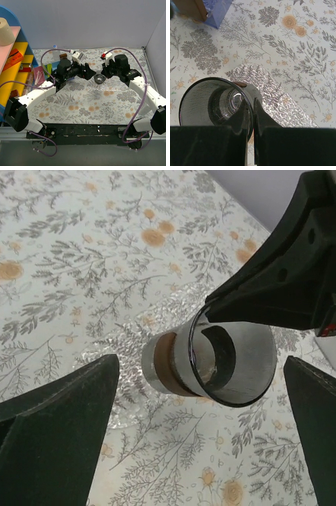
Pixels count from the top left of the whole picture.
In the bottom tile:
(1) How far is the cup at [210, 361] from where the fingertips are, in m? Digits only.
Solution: 0.124
